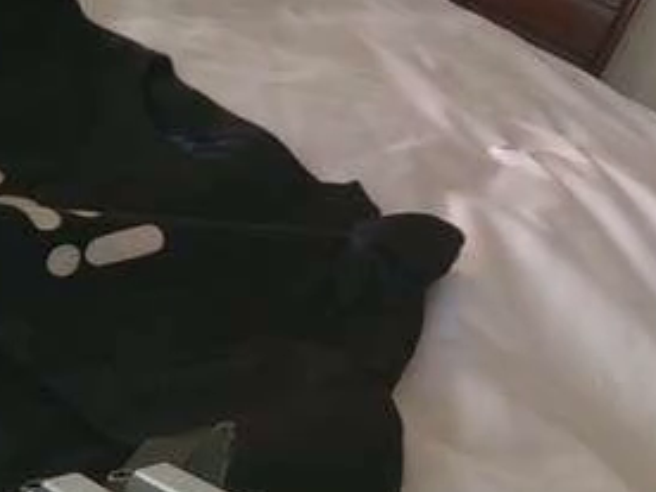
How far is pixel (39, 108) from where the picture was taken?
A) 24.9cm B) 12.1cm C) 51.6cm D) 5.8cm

C

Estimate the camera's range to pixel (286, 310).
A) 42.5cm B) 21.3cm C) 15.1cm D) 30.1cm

A

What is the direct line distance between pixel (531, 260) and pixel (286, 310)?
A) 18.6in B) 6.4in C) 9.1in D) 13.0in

C

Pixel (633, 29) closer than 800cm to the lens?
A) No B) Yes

B

